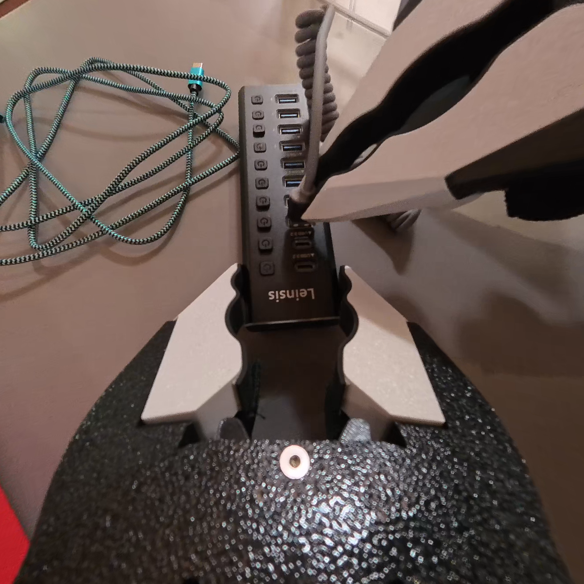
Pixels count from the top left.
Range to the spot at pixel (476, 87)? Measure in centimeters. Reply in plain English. Looking through the camera, the spot at pixel (476, 87) is about 6.6 cm away.
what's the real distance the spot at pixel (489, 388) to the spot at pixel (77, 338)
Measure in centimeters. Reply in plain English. A straight line from the spot at pixel (489, 388) to the spot at pixel (77, 338) would be 23.4 cm long.
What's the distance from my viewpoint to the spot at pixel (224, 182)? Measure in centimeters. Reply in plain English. In camera coordinates, the spot at pixel (224, 182) has a depth of 17.4 cm.
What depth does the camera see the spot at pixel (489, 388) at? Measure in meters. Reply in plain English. Looking through the camera, the spot at pixel (489, 388) is about 0.134 m away.
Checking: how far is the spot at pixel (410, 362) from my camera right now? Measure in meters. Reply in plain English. The spot at pixel (410, 362) lies at roughly 0.076 m from the camera.
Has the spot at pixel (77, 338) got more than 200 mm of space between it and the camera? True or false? false
